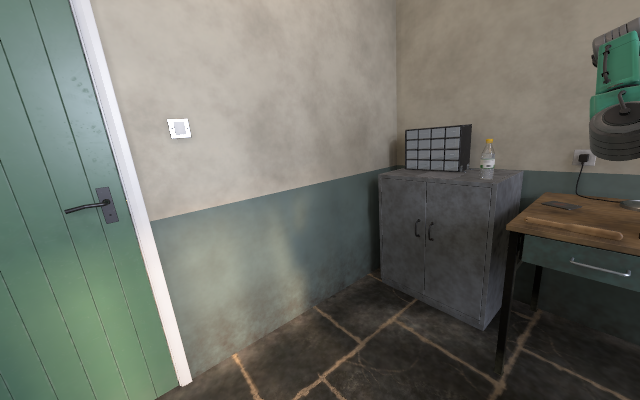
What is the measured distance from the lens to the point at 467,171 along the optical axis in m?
1.632

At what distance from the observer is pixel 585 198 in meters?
1.278

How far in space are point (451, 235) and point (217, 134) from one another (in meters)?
1.435

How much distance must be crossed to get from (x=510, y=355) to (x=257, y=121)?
1.844m

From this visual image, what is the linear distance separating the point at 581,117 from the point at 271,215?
1744mm

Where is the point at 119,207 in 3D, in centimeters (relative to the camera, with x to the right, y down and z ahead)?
(-84.1, 3.1, 103.7)

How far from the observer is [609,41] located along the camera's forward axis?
2.264 ft

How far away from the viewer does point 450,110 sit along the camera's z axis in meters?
1.768

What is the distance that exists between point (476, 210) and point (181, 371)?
1778 millimetres

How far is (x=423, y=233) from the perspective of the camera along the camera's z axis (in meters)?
1.635

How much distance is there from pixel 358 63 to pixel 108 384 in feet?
7.414

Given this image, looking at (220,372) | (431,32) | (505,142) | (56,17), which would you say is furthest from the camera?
(431,32)

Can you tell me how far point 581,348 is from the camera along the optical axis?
4.312 ft

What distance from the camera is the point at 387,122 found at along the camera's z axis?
6.709 feet

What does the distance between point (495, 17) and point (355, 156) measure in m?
1.150

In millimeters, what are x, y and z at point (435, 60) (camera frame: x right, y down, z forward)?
(828, -1000, 1773)

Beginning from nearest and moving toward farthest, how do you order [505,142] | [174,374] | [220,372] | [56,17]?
[56,17], [174,374], [220,372], [505,142]

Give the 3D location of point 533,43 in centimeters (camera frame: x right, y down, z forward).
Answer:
(117.7, -86.3, 136.3)

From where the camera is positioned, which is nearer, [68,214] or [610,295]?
[68,214]

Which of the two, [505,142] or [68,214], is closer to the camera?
[68,214]

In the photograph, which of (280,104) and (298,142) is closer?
(280,104)

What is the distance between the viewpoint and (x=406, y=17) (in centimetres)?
186.5

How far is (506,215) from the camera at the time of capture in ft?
4.651
